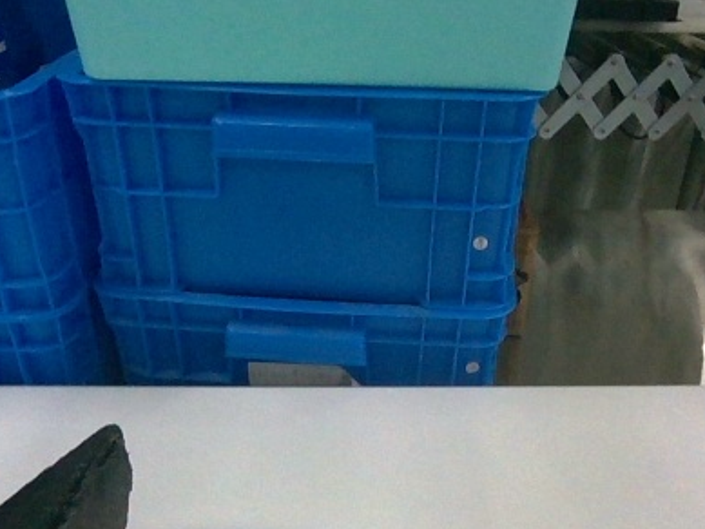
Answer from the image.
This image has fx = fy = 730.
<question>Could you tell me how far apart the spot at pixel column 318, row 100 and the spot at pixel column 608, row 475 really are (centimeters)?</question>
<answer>30 centimeters</answer>
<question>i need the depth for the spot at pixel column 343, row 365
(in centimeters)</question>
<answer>55 centimeters</answer>
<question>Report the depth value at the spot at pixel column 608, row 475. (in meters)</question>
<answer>0.45 meters</answer>
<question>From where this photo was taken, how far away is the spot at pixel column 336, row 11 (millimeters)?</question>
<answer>431 millimeters</answer>
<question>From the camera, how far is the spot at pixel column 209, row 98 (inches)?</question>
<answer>18 inches</answer>
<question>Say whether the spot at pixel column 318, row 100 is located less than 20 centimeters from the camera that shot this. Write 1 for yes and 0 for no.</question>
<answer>0</answer>
